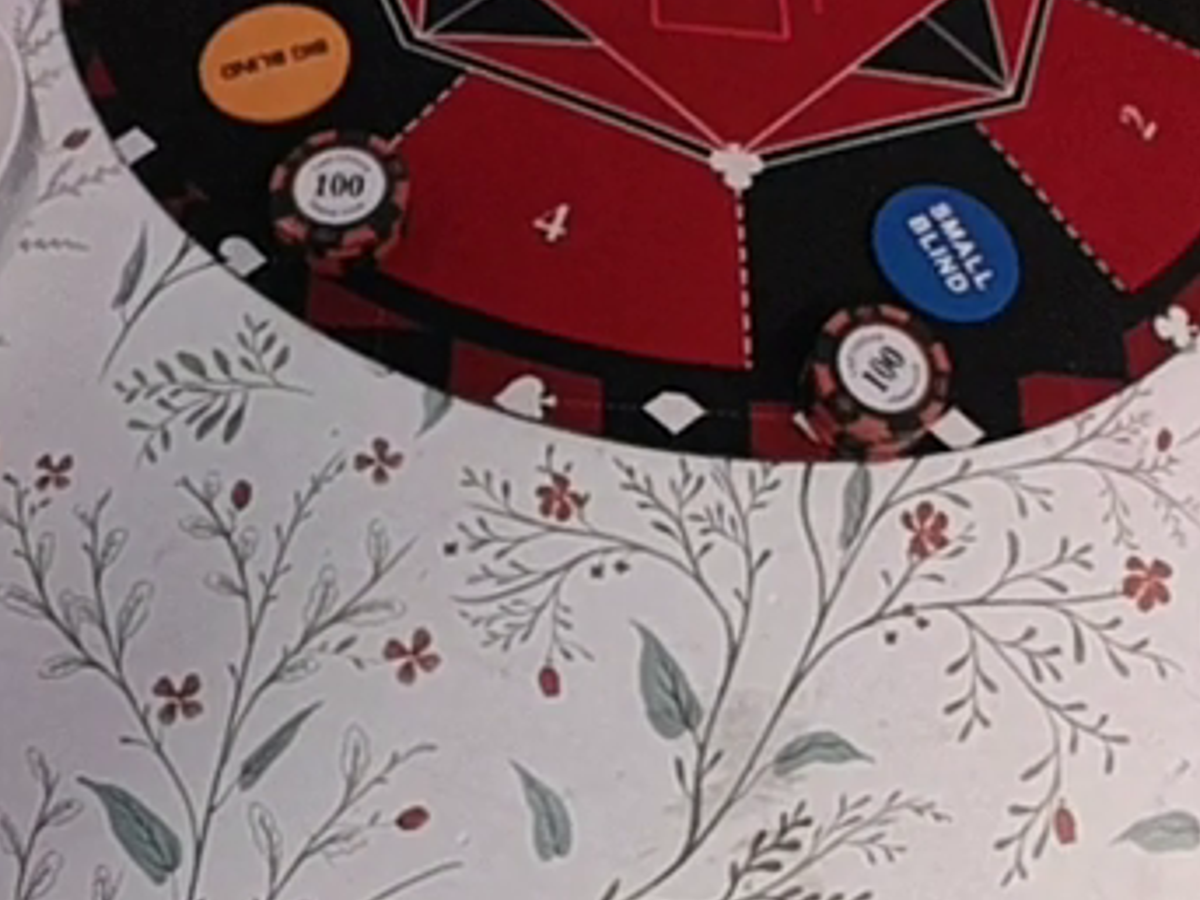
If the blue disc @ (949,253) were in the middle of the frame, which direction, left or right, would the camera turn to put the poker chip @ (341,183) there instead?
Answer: left
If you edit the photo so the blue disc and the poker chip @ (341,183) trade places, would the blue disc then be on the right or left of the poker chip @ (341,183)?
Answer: left
